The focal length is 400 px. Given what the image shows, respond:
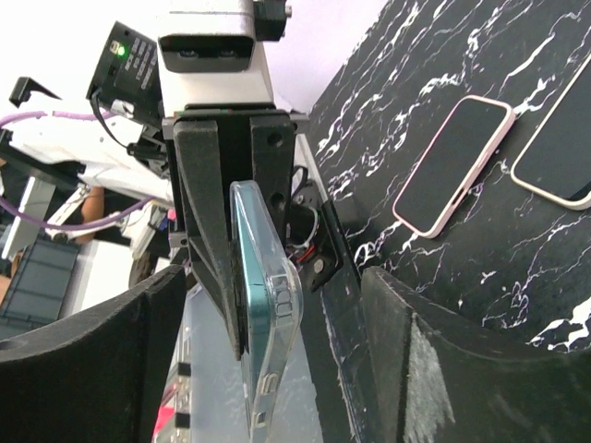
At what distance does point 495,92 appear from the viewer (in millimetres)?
415

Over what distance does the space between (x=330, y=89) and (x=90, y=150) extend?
1.509 ft

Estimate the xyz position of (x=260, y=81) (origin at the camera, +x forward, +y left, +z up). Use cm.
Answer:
(21.1, 1.8, 7.4)

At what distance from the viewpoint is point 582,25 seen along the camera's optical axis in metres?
0.36

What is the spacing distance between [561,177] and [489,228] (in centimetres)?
7.4

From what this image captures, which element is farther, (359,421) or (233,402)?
(233,402)

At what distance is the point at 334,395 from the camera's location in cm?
46.0

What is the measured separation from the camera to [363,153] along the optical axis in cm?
57.7

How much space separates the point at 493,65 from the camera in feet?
1.41

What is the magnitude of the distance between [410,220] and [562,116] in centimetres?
16.9

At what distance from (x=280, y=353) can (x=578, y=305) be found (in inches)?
10.13

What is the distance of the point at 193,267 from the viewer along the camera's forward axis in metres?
0.25

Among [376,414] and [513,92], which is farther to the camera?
[513,92]

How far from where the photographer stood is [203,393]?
2.481 ft

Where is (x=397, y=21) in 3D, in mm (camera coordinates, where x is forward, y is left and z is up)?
(617, -157, 308)

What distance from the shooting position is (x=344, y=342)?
48.0 centimetres

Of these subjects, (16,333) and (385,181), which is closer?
(385,181)
